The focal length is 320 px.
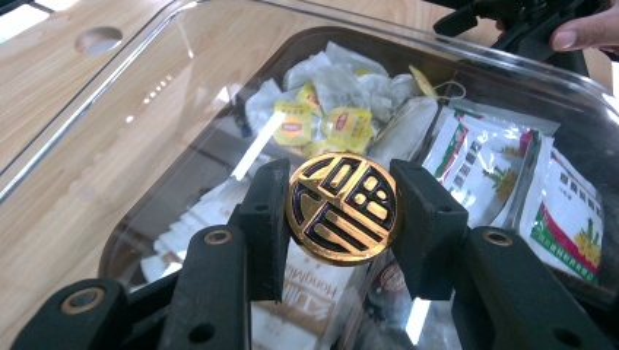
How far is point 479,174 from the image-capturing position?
199 millimetres

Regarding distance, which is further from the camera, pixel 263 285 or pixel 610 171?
pixel 610 171

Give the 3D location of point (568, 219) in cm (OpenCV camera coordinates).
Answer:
(15.1, 2.6, 18.3)

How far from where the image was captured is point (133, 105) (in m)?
0.29

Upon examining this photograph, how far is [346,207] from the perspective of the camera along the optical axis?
9.1cm

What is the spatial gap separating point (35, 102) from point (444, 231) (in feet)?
1.22

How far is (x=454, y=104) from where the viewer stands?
0.25 m

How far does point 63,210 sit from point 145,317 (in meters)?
0.23

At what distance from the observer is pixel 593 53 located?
347 millimetres

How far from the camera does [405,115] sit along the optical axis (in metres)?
0.22

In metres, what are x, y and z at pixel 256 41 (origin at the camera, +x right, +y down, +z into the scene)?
(-0.059, -0.147, 0.347)

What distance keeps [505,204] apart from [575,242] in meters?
0.04

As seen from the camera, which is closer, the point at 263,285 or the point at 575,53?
the point at 263,285

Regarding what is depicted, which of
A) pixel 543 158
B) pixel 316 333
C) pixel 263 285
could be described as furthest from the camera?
pixel 543 158

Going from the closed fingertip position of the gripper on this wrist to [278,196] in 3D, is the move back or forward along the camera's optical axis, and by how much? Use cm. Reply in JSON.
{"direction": "back", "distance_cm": 2.9}

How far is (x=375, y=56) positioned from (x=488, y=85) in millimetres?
89

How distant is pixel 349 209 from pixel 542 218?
0.488 ft

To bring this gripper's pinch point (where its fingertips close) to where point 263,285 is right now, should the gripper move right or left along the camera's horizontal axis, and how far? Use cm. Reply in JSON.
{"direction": "left", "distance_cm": 2.1}

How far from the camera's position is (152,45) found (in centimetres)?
34.0

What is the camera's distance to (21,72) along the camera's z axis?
0.32 metres

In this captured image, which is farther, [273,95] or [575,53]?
[575,53]

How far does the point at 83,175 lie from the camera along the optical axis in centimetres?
25.2

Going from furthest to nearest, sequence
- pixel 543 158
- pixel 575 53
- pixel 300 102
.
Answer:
1. pixel 575 53
2. pixel 300 102
3. pixel 543 158

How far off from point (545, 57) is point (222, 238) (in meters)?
0.30

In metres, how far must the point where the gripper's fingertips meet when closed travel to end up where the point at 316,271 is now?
0.08

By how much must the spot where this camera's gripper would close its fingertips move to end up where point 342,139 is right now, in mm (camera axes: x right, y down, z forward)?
(14, -33, 115)

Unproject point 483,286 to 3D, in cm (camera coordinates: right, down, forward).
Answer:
(3.3, 2.1, 6.0)
